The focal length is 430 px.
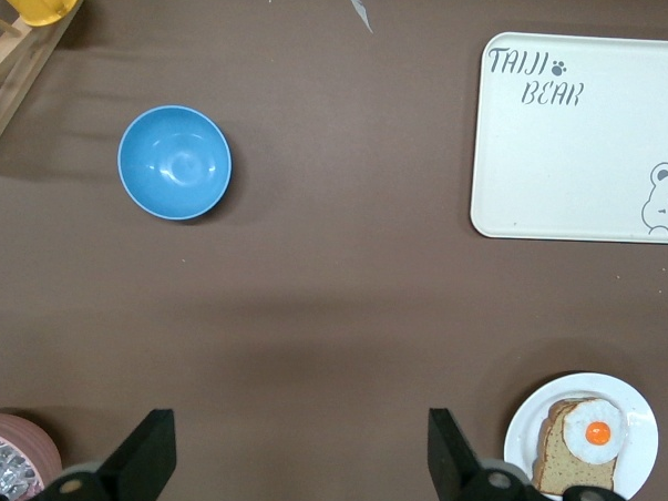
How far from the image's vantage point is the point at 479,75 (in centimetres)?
56.6

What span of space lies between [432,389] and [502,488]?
541mm

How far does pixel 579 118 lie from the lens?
0.576 metres

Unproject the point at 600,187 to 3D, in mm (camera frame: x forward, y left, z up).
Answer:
(588, -366, 86)

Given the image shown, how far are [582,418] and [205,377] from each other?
0.523 meters

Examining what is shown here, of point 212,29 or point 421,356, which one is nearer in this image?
point 212,29

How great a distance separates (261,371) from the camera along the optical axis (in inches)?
23.57

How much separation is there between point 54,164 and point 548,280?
687 millimetres

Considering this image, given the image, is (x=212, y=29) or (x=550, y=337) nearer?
(x=212, y=29)

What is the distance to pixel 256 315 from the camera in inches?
23.21

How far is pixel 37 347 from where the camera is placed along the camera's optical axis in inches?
22.92

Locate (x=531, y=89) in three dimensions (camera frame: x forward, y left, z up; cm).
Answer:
(57.0, -26.1, 21.4)

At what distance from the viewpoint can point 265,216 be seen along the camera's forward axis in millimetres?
575

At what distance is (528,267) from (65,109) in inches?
25.74

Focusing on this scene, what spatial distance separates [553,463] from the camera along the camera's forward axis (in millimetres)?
602

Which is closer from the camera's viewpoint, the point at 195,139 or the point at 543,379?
the point at 195,139

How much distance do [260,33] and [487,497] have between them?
576 mm

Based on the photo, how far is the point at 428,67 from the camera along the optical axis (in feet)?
1.844

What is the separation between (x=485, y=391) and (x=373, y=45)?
1.645 feet

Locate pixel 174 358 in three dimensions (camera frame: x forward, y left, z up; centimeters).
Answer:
(59.2, 22.2, -15.1)

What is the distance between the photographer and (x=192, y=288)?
58.2 cm
